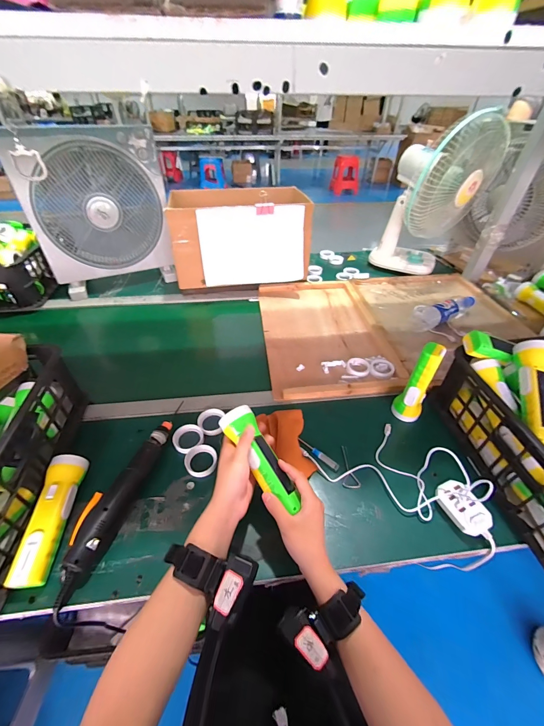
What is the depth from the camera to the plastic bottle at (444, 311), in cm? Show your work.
Edges: (413, 315), (475, 302)
True size parallel to the image plane ≈ 17.9 cm
Size in the image = √((475 - 413)² + (315 - 302)²) = 63 px
Focal length ≈ 300 px
Depth = focal length · true size / size in the image = 300 · 17.9 / 63 = 85.2 cm
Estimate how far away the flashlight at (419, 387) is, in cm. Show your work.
Edges: (433, 342), (401, 421)
True size parallel to the image plane ≈ 15.9 cm
Size in the image = √((433 - 401)² + (421 - 342)²) = 85 px
Depth = focal length · true size / size in the image = 300 · 15.9 / 85 = 56.1 cm
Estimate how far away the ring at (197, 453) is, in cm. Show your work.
Edges: (200, 444), (200, 478)
True size parallel to the image plane ≈ 6.1 cm
Size in the image = 478 - 444 = 34 px
Depth = focal length · true size / size in the image = 300 · 6.1 / 34 = 53.8 cm
